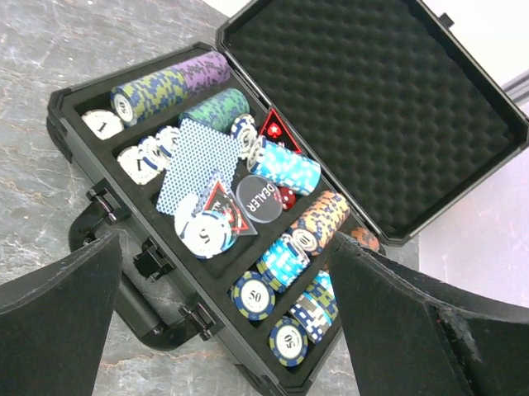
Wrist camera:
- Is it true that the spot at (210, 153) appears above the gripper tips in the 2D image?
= yes
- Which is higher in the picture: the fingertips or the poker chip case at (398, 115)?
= the poker chip case at (398, 115)
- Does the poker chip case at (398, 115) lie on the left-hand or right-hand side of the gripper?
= right
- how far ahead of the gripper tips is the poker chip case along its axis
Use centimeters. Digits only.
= 26.4
